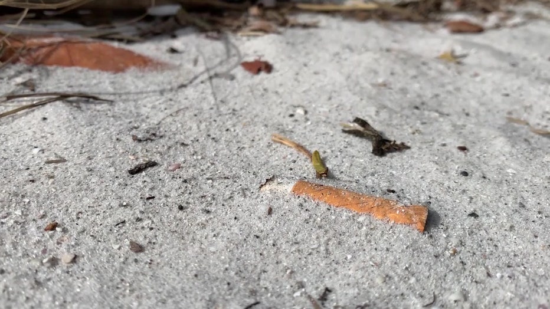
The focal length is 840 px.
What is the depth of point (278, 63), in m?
0.229
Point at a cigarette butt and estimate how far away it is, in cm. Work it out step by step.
Pixel: (364, 204)
Edge pixels: (293, 186), (425, 219)
Apparent size = √((425 − 293)² + (219 − 186)²) = 136 px
Actual size ≈ 2.8 cm
Distance from the camera = focal length × actual size / apparent size = 840 × 2.8 / 136 = 17.3 cm
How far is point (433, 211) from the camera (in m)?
0.175
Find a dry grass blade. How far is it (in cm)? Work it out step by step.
Pixel: (291, 144)
Edge pixels: (271, 134), (311, 154)
Apparent size = √((311 − 271)² + (154 − 134)²) = 45 px
Actual size ≈ 1.0 cm
Distance from the camera = focal length × actual size / apparent size = 840 × 1.0 / 45 = 18.7 cm
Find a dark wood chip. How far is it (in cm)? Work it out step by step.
Pixel: (373, 137)
Edge pixels: (343, 124), (408, 148)
Apparent size = √((408 − 343)² + (148 − 124)²) = 69 px
Actual size ≈ 1.7 cm
Distance from the camera = focal length × actual size / apparent size = 840 × 1.7 / 69 = 20.7 cm
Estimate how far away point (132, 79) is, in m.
0.216
